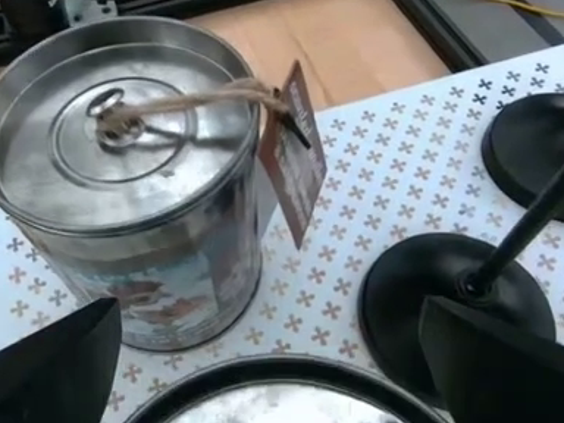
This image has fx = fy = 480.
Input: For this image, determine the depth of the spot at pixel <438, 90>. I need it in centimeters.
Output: 25.2 cm
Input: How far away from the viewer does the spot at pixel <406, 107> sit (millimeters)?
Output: 244 mm
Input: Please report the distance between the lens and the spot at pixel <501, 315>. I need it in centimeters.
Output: 16.8 cm
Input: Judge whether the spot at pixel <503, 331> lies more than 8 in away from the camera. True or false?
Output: false
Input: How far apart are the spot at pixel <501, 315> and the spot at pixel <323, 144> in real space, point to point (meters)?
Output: 0.106 m
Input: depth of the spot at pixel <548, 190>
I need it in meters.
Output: 0.121 m
